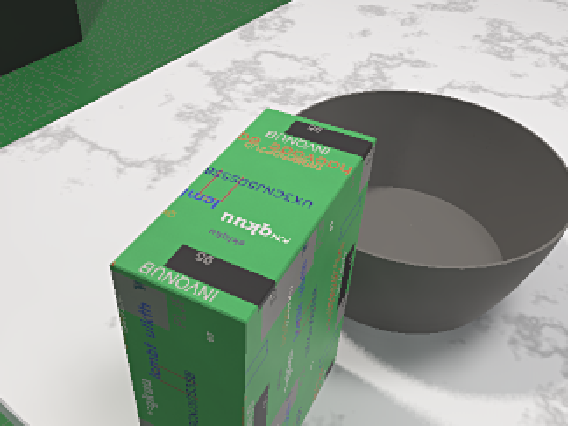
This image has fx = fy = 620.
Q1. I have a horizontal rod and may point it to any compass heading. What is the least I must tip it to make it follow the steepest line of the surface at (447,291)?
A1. 79 degrees

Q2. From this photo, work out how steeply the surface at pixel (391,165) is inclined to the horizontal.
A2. 72 degrees

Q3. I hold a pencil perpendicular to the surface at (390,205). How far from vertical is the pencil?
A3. 0 degrees

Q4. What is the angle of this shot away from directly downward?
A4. 50 degrees

